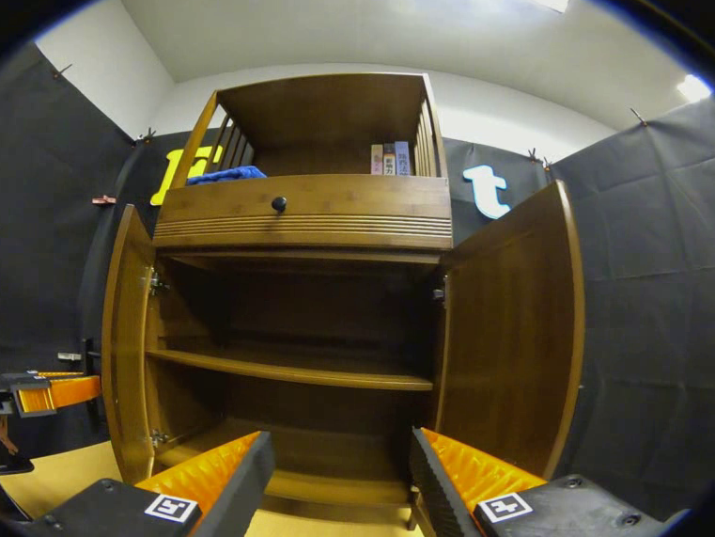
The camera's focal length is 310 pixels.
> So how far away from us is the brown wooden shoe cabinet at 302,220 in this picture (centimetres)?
Roughly 49.6 centimetres.
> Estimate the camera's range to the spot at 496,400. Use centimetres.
Roughly 24.9 centimetres.
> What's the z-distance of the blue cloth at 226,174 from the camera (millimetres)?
Roughly 584 millimetres.
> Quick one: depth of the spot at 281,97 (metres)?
Roughly 0.749 metres.
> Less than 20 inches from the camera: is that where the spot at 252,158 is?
No.
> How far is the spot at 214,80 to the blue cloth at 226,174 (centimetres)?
Roughly 213.1 centimetres.
